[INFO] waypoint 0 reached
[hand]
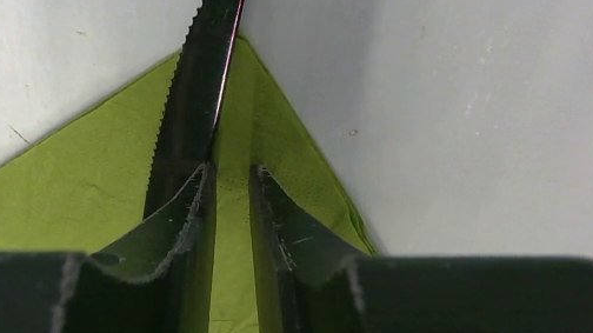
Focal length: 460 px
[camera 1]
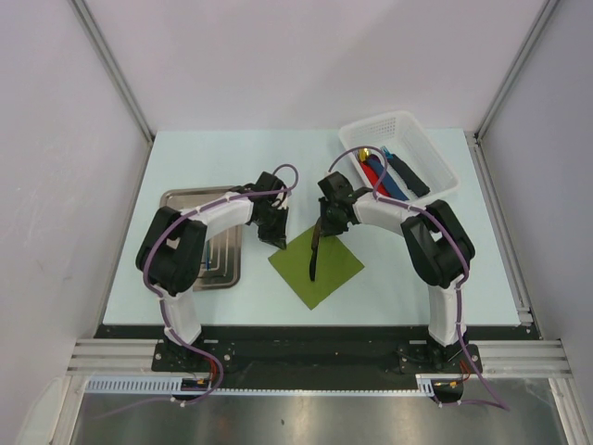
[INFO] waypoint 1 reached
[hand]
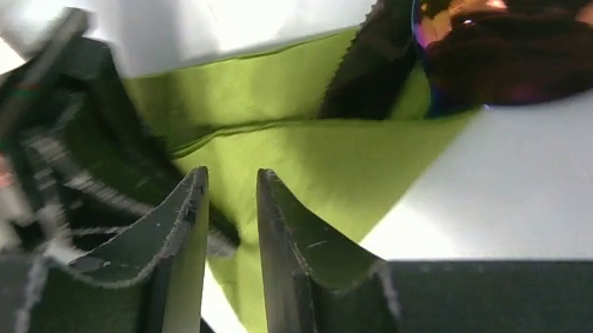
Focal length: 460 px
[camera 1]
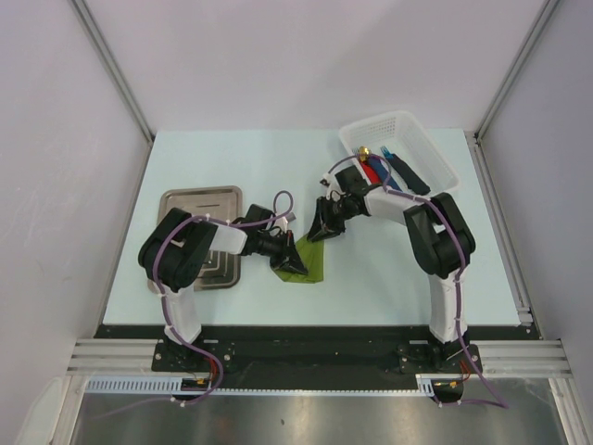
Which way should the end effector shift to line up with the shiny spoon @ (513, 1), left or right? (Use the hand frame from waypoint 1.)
Right for the shiny spoon @ (513, 1).

